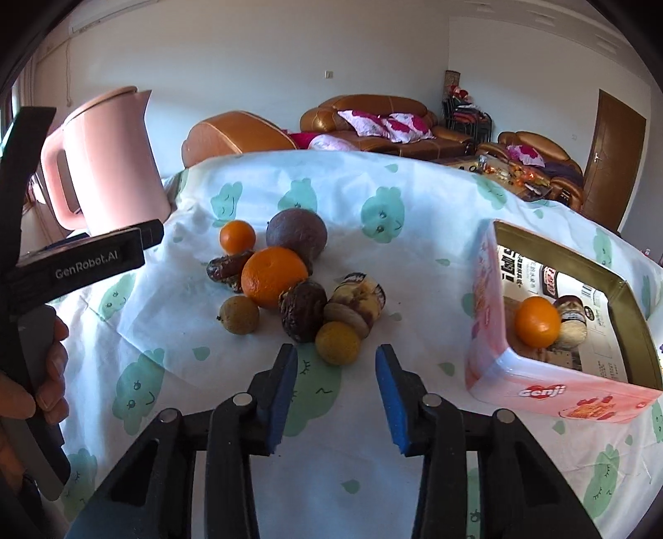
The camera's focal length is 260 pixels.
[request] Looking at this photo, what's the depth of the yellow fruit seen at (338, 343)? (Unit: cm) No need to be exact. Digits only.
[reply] 14
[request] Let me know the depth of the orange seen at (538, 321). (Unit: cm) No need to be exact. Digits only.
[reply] 13
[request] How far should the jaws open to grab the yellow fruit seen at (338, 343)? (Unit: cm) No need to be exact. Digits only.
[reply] 3
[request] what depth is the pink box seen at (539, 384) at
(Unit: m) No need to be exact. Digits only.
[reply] 0.10
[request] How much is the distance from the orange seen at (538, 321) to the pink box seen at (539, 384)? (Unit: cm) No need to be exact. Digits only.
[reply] 5
